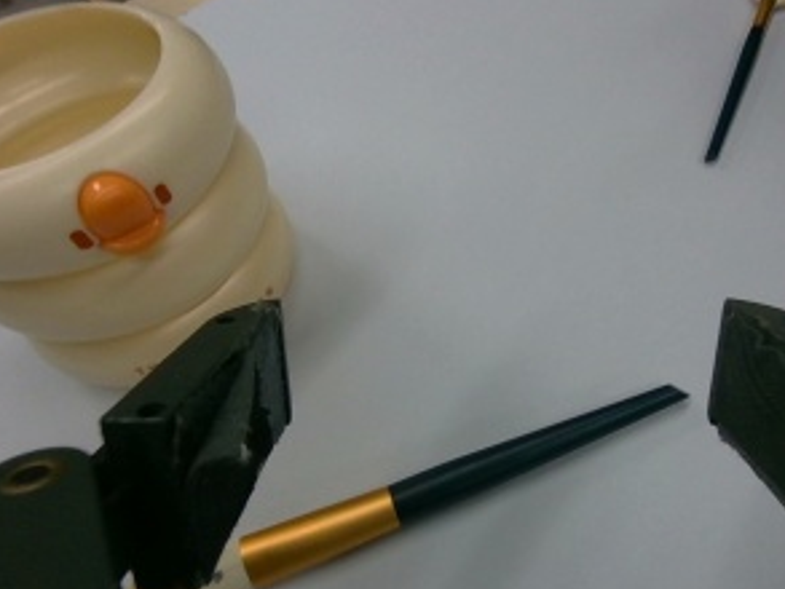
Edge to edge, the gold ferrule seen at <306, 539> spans 0.5 inches.
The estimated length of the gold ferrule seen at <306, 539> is 1.8 inches.
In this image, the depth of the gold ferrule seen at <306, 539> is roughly 6.6 inches.
